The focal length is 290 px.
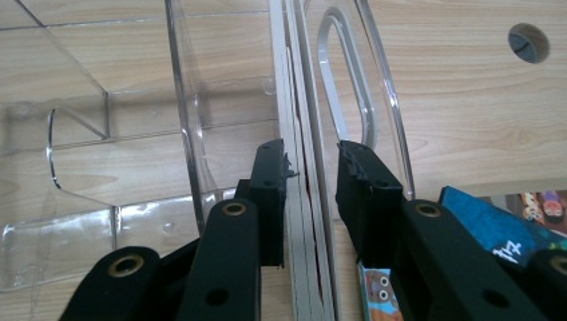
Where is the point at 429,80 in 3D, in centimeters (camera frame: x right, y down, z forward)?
(14.7, -8.0, 29.0)

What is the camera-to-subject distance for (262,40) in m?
0.28

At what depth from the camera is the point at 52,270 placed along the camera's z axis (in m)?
0.21

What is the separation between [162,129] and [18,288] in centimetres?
15.3

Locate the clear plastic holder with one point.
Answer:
(201, 106)

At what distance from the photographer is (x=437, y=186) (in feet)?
0.87

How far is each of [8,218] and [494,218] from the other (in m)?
0.38

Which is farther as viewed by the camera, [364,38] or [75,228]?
[75,228]

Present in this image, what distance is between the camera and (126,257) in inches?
2.40

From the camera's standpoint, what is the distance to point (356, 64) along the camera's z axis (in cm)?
12.9

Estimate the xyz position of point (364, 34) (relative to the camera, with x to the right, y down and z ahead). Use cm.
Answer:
(3.3, -5.2, 12.0)

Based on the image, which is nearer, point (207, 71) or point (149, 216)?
point (149, 216)

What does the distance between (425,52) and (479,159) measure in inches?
4.71

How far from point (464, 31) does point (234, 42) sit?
246mm

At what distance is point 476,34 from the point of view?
31.1cm

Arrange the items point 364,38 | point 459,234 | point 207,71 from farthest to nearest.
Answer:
point 207,71 → point 364,38 → point 459,234

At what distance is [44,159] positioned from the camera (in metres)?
0.23

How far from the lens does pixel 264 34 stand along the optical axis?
0.917ft
